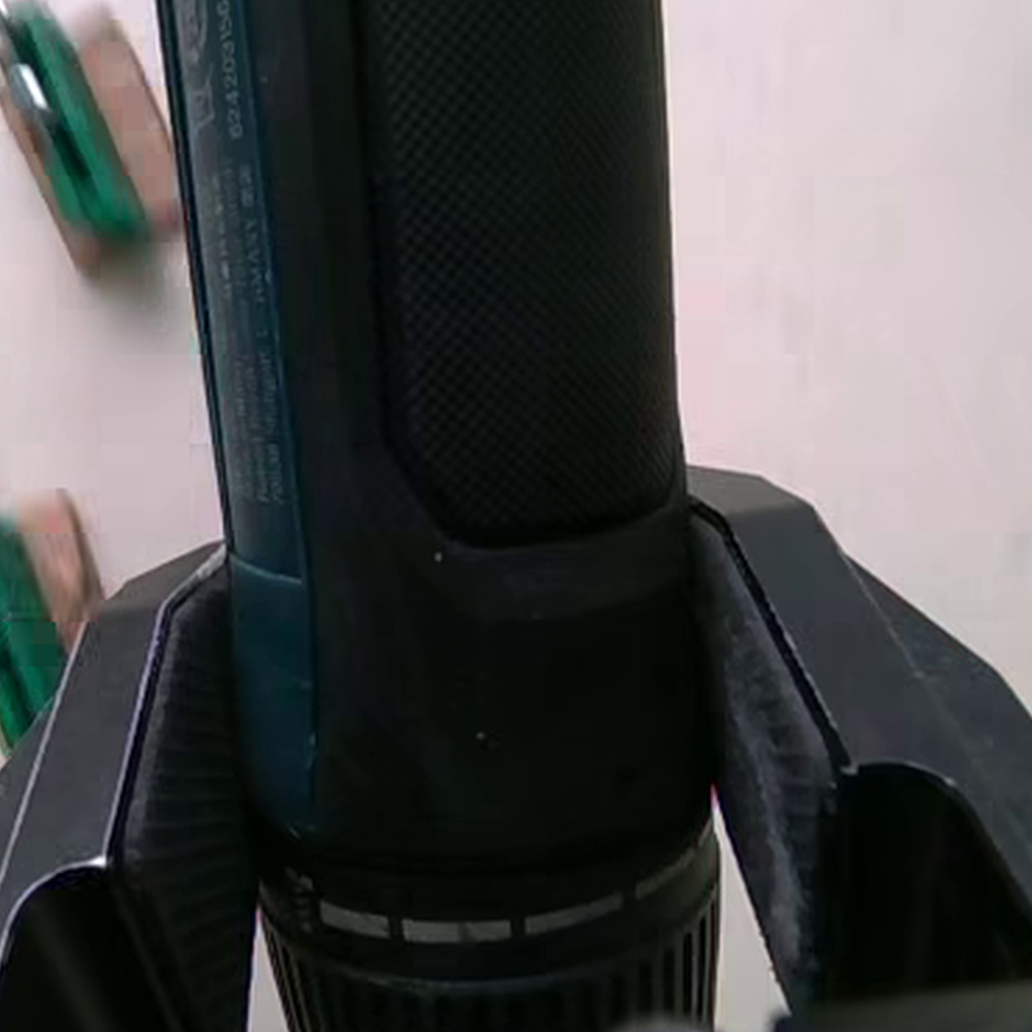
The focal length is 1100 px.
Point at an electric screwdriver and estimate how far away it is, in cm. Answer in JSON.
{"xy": [414, 54], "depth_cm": 6.5}
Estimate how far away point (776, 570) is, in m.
0.073
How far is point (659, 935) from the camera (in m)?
0.078
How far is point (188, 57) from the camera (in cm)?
7.1
